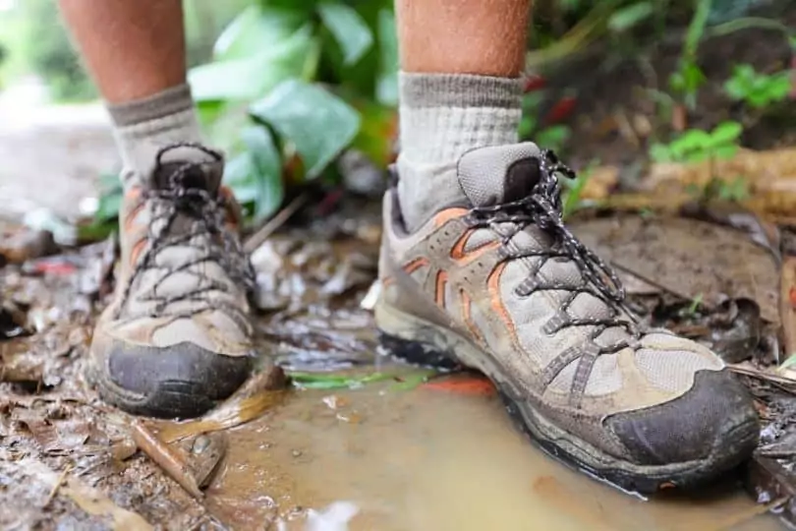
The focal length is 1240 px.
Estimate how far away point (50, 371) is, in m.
0.924
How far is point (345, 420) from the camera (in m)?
0.846
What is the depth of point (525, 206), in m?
0.844
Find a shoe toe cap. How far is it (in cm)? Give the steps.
Position in the image: (693, 425)
Endpoints: (620, 439), (756, 413)
Span in the image = sqrt((756 - 620)^2 + (439 - 413)^2) = 138 px
Real span ≈ 8.1 cm
Distance = focal length * real span / span in the image = 1240 * 8.1 / 138 = 72.8 cm
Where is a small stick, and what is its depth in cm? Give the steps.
Position in the image: (165, 458)
Endpoints: (133, 421), (202, 498)
Span in the image = sqrt((202 - 133)^2 + (498 - 421)^2) = 103 px
Real span ≈ 6.4 cm
Distance = focal length * real span / span in the image = 1240 * 6.4 / 103 = 77.0 cm
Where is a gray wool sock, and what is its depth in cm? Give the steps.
Position in the image: (448, 133)
Endpoints: (401, 209), (487, 76)
Span in the image = sqrt((487 - 401)^2 + (209 - 76)^2) = 158 px
Real span ≈ 11.3 cm
Distance = focal length * real span / span in the image = 1240 * 11.3 / 158 = 88.7 cm
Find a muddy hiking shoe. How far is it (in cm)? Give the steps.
Position in the image: (555, 331)
Endpoints: (390, 190), (723, 470)
Span in the image = sqrt((723 - 390)^2 + (470 - 190)^2) = 435 px
Real span ≈ 28.5 cm
Distance = focal length * real span / span in the image = 1240 * 28.5 / 435 = 81.2 cm
